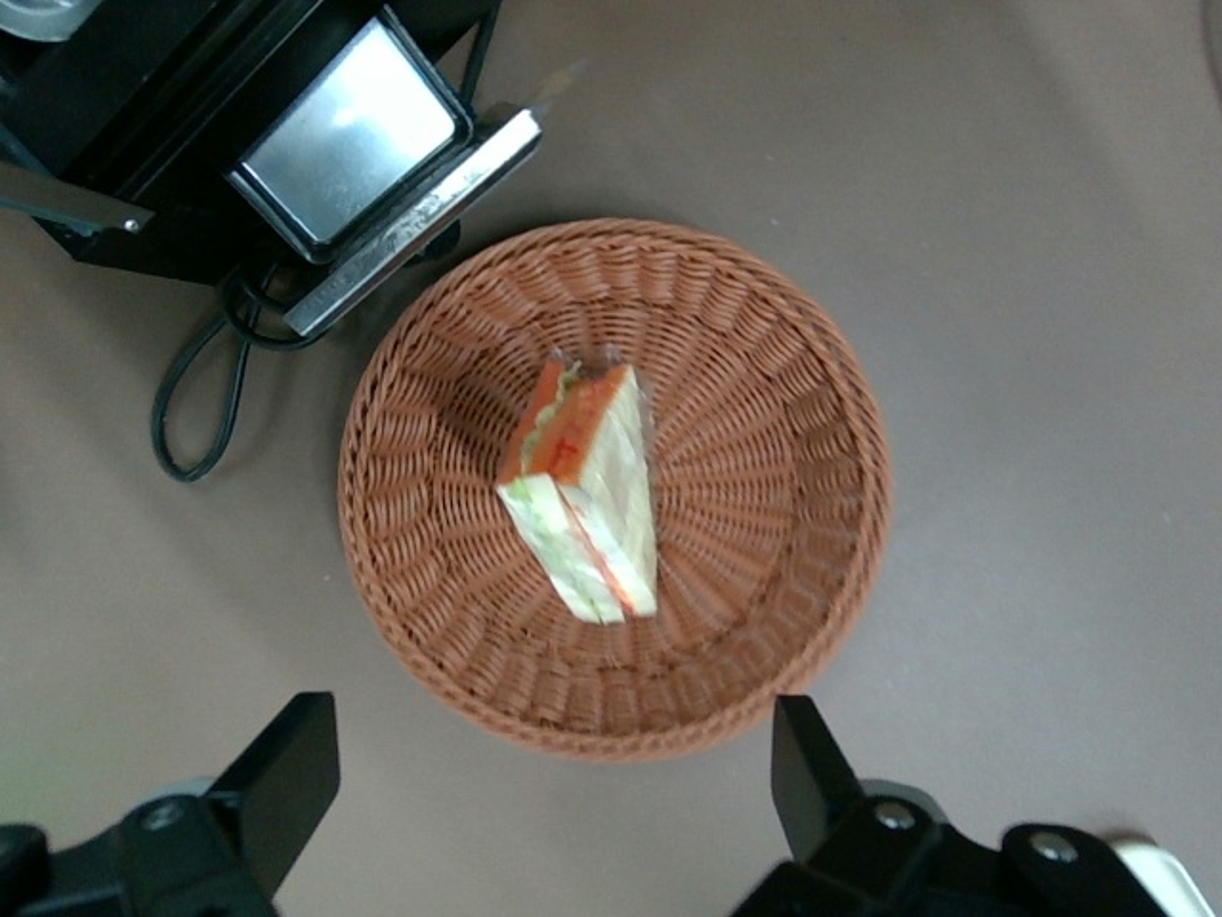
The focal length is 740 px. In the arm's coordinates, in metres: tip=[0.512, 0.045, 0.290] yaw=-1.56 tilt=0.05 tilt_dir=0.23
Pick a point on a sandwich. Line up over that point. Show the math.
Sandwich: at (583, 497)
Going straight down, the gripper lands at: (591, 535)
Gap right in the picture ≈ -0.002 m
Gap up in the picture ≈ 0.021 m
Picture right, in the arm's axes = (cos(yaw), sin(yaw)) = (cos(-1.56), sin(-1.56)) = (0.011, -1.000)
Picture up, in the arm's axes = (-sin(yaw), cos(yaw)) = (1.000, 0.011)
Move = gap right × picture right + gap up × picture up = -0.002 × (0.011, -1.000) + 0.021 × (1.000, 0.011) = (0.021, 0.002) m
Target = tip + move = (0.512, 0.045) + (0.021, 0.002) = (0.533, 0.047) m
Distance to move = √(0.021² + 0.002²) = 0.021 m
Lined up before moving (within 0.02 m)? 0.021 ≥ 0.02, so no
